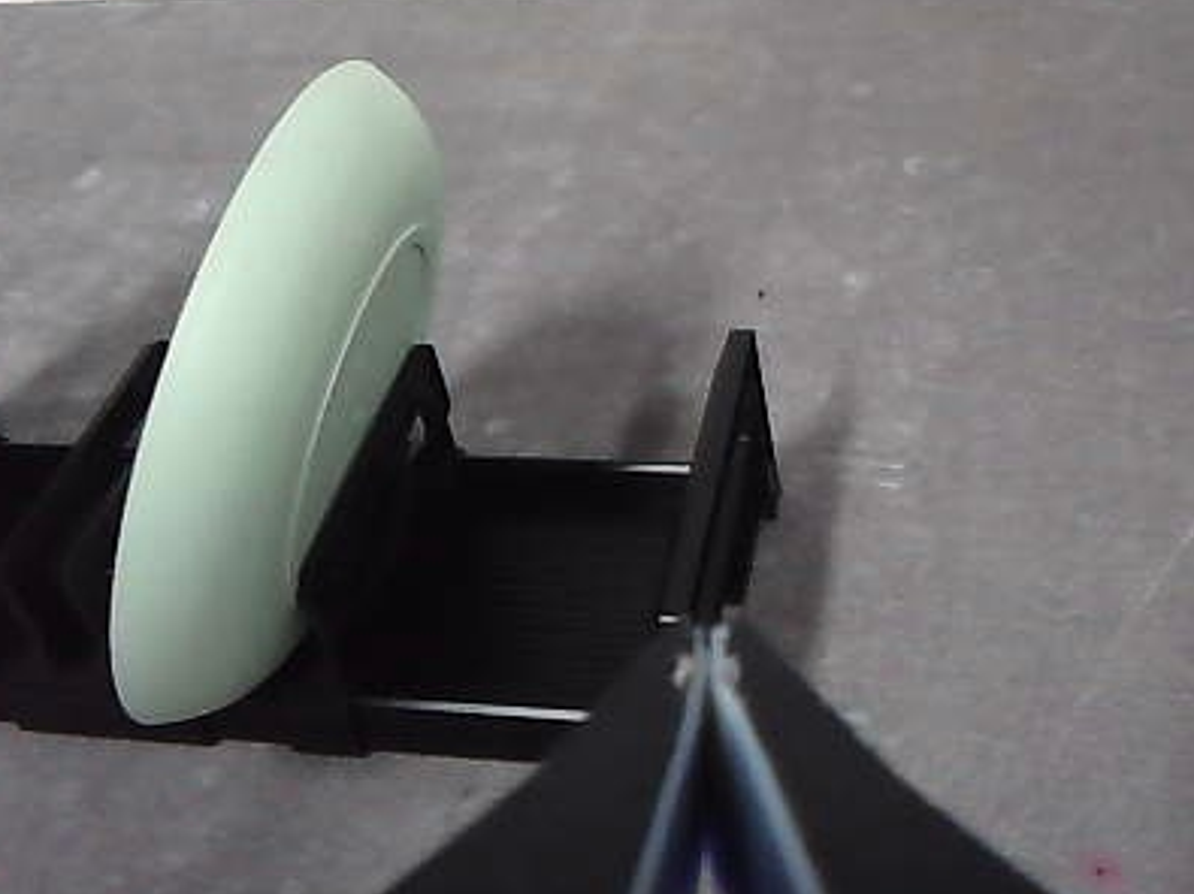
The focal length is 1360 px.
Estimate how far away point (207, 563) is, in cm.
32.8
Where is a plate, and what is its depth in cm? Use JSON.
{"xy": [306, 309], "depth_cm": 32.7}
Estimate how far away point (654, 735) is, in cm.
10.2
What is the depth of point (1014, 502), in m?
0.469
